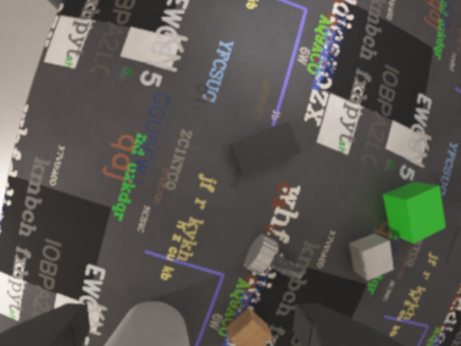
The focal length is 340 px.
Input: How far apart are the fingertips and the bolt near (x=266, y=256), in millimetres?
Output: 119 millimetres
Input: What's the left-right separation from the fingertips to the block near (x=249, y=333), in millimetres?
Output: right: 45 millimetres
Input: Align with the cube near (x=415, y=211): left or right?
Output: right
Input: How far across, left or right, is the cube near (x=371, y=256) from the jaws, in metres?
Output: right: 0.142 metres
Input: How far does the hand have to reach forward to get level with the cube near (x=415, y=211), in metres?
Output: 0.098 metres
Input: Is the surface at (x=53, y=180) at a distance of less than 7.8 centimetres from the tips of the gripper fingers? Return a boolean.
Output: false
